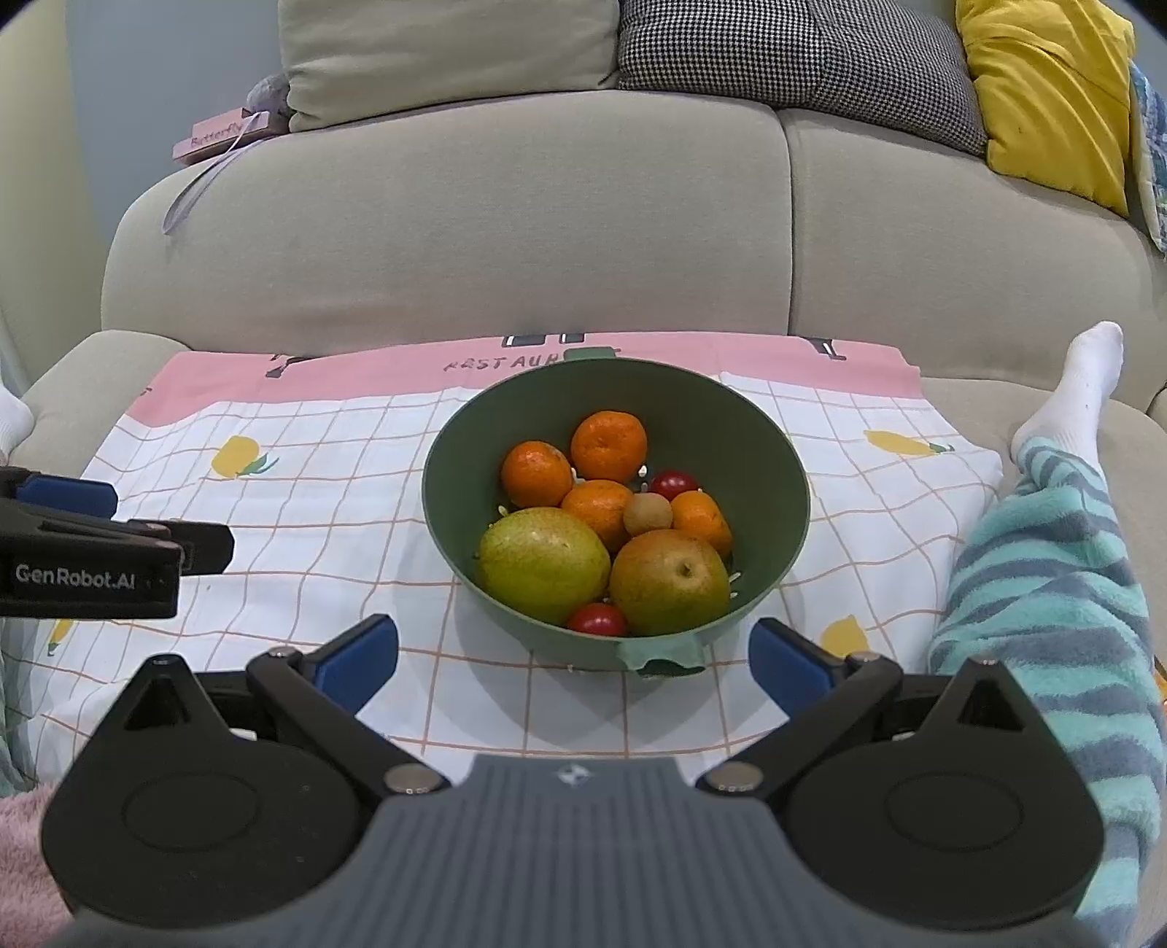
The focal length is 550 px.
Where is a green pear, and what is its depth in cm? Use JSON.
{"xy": [542, 564], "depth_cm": 25.8}
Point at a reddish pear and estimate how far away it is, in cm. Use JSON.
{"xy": [668, 581], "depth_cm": 23.9}
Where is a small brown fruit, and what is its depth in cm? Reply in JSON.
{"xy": [646, 514], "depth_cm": 29.2}
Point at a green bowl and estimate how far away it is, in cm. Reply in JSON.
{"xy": [729, 416], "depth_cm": 31.6}
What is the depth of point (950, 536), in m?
0.287
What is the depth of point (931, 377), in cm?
54.7
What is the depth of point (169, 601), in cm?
11.5
